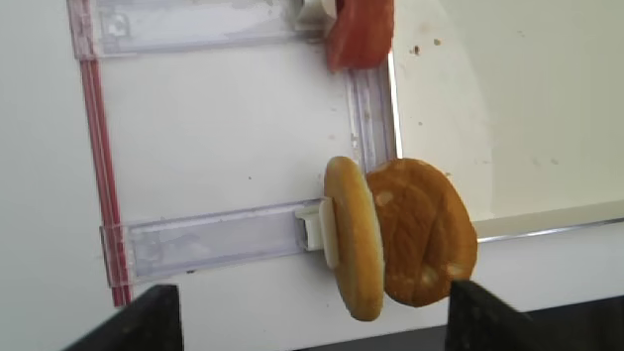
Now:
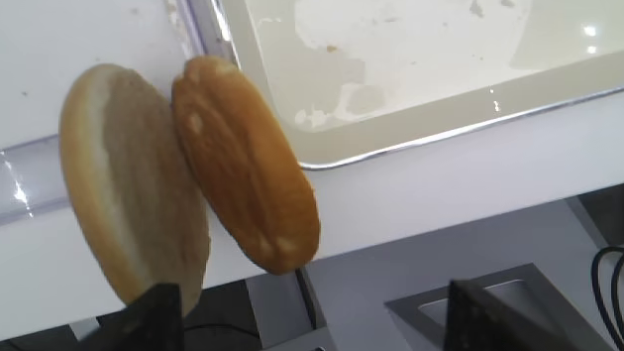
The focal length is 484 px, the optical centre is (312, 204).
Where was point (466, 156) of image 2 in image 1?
[527, 258]
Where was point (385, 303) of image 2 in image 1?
out of view
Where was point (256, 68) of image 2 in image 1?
hidden
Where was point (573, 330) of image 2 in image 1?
out of view
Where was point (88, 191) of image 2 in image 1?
[366, 210]
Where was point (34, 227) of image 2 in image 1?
[223, 273]
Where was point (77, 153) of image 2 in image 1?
[359, 189]
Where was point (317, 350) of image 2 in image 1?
out of view
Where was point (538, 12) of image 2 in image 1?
[571, 170]
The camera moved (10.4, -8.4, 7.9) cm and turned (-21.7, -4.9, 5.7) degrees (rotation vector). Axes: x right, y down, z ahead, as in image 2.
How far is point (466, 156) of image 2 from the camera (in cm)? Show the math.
Same point in image 1: (527, 258)
Lens distortion: small
Without the rotation = (527, 258) rotated by (21.7, 4.9, -5.7) degrees = (584, 43)
Parallax in x = 584 - 466 = 118 px
Pixels from centre = 584 - 312 = 272 px
Depth = (focal length * move right - pixels from centre * move ahead) / parallax = (484 * 10.4 - 272 * 7.9) / 118 = (5033.6 - 2148.8) / 118 = 2884.8 / 118 = 24.4 cm
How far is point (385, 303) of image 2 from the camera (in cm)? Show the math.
Same point in image 1: out of view, so can't triangulate
Estimated depth ~ 50.8 cm
